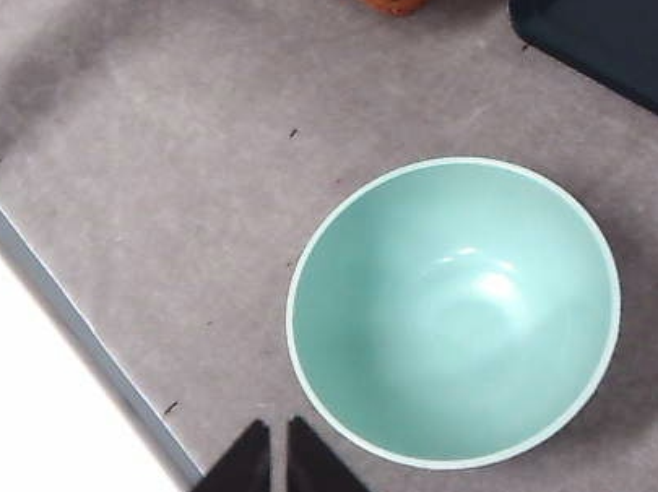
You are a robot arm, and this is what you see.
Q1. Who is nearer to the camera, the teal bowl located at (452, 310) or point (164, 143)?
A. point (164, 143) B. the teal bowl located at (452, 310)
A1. B

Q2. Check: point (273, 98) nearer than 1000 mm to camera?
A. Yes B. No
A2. A

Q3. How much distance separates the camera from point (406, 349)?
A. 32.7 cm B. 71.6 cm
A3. A

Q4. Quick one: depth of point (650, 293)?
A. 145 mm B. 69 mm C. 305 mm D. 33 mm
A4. C

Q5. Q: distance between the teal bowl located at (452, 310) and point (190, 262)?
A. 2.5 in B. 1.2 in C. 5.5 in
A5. C

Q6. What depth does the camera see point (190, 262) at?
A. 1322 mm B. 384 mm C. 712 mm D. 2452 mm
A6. B

